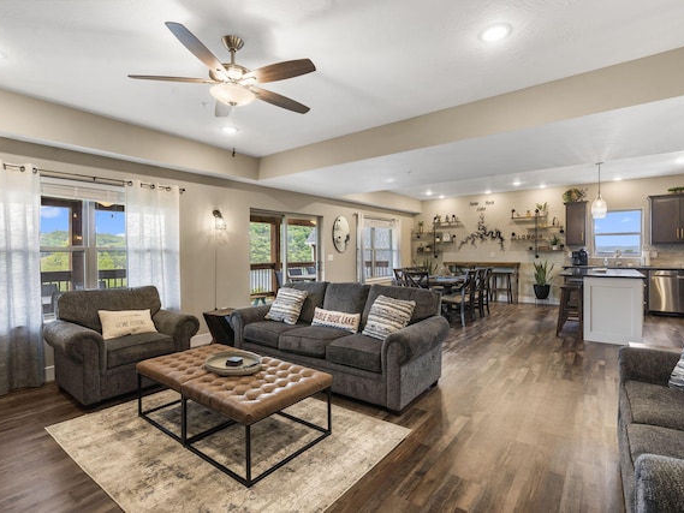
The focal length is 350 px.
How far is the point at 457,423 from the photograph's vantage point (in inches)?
104

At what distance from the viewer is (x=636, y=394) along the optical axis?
1.86 metres

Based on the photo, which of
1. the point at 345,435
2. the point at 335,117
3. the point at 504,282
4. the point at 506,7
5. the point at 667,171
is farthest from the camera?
the point at 504,282

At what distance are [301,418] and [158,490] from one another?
1037mm

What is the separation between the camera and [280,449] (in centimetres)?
230

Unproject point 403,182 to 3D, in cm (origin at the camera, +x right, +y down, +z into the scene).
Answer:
(99, -120, 561)

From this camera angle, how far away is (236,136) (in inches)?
173

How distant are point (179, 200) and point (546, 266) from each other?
7.65 metres

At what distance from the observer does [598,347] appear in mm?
4487

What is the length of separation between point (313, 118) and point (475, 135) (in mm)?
1685

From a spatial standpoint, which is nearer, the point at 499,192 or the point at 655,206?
the point at 655,206

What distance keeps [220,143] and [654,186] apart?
8.12 m

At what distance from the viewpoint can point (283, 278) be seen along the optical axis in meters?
6.28

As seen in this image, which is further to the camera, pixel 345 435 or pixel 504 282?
pixel 504 282

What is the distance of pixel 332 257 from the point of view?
23.5 ft

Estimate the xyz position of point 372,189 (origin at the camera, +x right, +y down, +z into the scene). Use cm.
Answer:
(53, -118, 616)

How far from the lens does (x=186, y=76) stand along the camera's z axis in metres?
2.96

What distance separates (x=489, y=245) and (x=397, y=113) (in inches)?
242

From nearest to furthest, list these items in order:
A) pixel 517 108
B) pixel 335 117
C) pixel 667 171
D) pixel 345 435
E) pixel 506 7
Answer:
pixel 506 7, pixel 345 435, pixel 517 108, pixel 335 117, pixel 667 171

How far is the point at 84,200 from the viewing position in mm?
4028

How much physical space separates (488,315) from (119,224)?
6.21 meters

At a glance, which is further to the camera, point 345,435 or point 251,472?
point 345,435

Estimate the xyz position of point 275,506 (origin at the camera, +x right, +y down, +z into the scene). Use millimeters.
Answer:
(-335, 1275, 1804)
